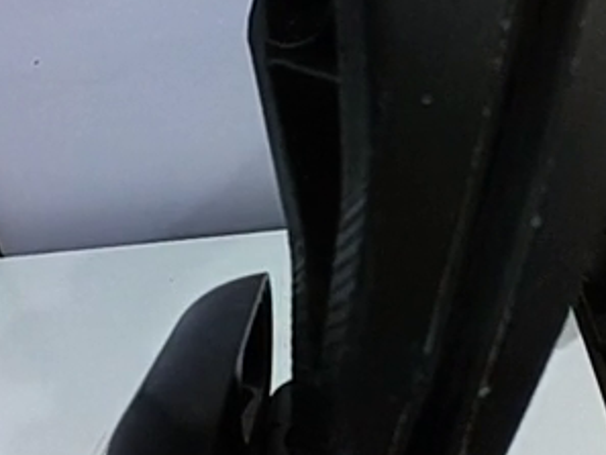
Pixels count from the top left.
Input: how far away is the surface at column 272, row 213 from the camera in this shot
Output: ~86.1 cm
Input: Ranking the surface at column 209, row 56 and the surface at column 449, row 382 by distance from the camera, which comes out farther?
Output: The surface at column 209, row 56
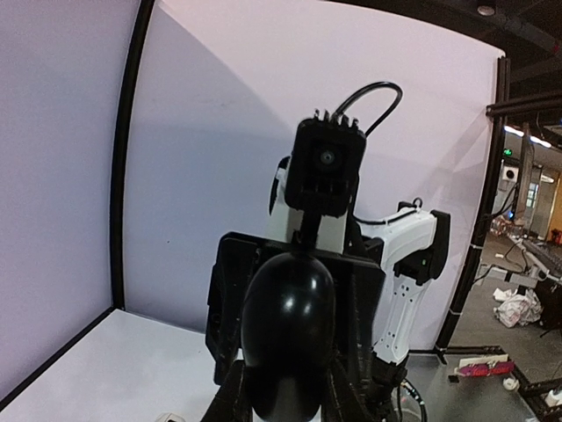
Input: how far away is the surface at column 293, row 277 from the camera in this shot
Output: ~7.4 cm
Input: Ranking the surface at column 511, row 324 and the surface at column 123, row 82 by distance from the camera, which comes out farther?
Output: The surface at column 511, row 324
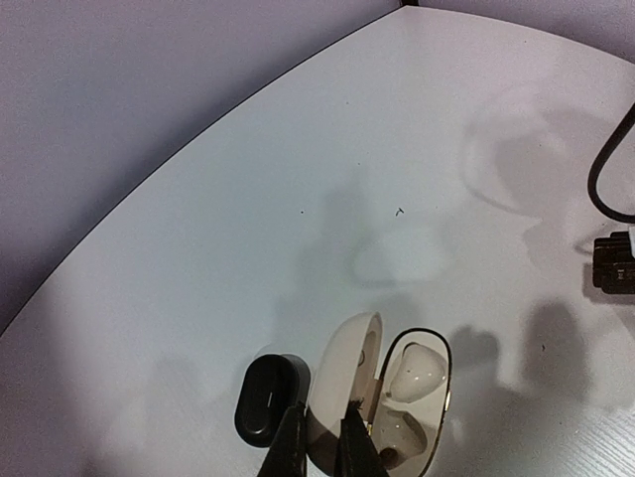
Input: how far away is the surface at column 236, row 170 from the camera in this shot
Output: ~40.2 cm
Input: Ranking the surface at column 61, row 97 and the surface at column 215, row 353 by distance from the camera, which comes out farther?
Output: The surface at column 61, row 97
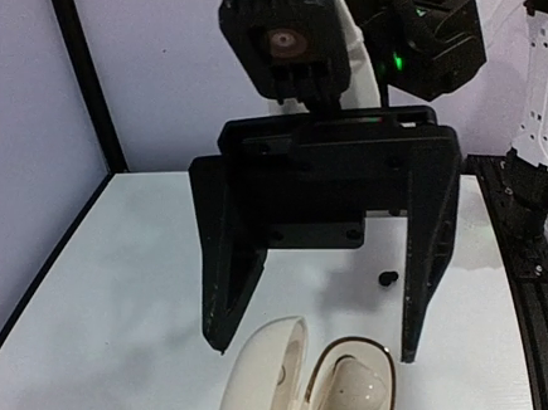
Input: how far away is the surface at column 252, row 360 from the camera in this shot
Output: ~9.8 cm
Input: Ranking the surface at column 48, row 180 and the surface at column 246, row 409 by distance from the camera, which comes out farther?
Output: The surface at column 48, row 180
